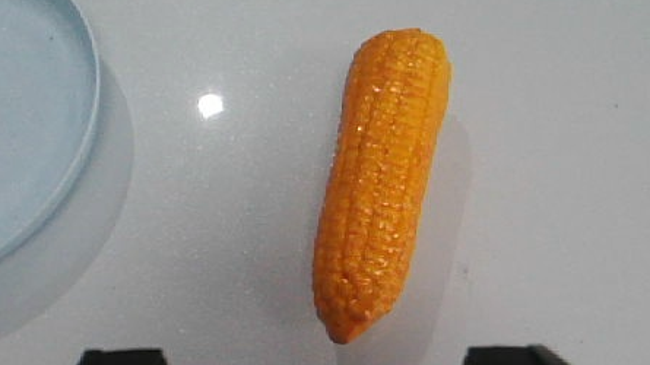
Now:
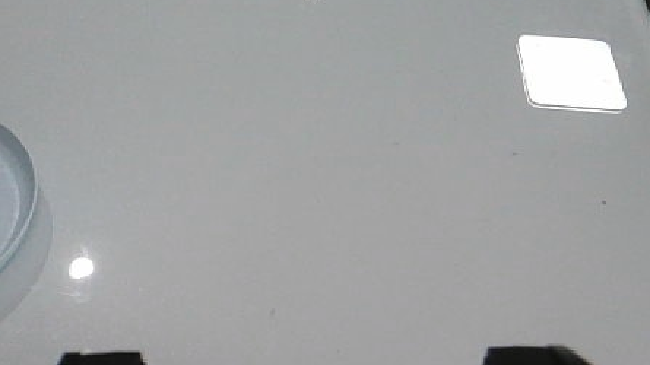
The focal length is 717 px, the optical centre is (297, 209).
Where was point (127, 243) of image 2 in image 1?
[241, 152]
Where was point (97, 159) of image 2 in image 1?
[187, 20]
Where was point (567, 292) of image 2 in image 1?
out of view
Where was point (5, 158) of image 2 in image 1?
[57, 26]
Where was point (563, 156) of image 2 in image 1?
out of view
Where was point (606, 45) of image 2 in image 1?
out of view
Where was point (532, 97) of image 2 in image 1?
out of view
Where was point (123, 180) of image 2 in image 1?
[227, 50]
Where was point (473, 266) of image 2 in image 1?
out of view
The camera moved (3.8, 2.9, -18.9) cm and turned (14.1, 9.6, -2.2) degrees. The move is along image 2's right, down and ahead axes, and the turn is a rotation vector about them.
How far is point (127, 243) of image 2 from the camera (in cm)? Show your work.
In image 1: (241, 152)
Lens distortion: small
With the camera's turn undone = (241, 152) rotated by (-14.1, -9.6, 2.2) degrees = (114, 326)
Parallax in y = 326 − 243 = 83 px
Pixels from centre = 326 − 209 = 117 px
Depth = (focal length × move down − pixels from centre × move ahead) / parallax = (717 × 2.9 − 117 × (-18.9)) / 83 = (2079.3 − (-2211.3)) / 83 = 4290.6 / 83 = 51.7 cm
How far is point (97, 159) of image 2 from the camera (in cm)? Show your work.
In image 1: (187, 20)
Lens distortion: small
With the camera's turn undone = (187, 20) rotated by (-14.1, -9.6, 2.2) degrees = (69, 191)
Parallax in y = 191 − 159 = 32 px
Pixels from centre = 191 − 209 = -18 px
Depth = (focal length × move down − pixels from centre × move ahead) / parallax = (717 × 2.9 − (-18) × (-18.9)) / 32 = (2079.3 − 340.2) / 32 = 1739.1 / 32 = 54.3 cm
